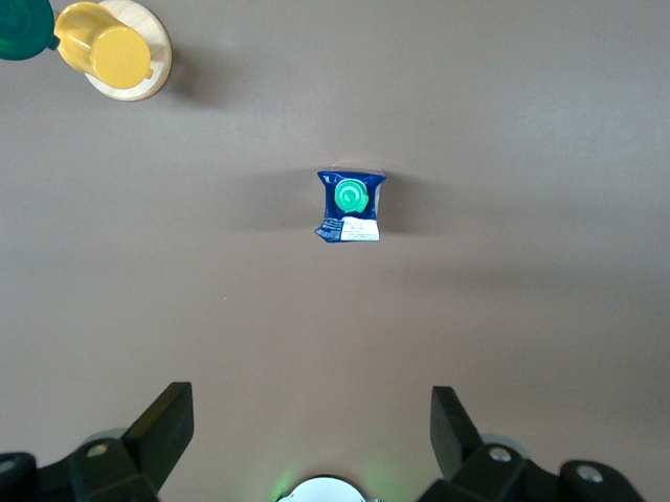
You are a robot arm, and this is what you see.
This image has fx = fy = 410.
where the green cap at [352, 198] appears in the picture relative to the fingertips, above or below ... above
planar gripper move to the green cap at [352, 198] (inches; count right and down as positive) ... (0.9, -3.8)
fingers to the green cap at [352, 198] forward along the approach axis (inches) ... 9.7
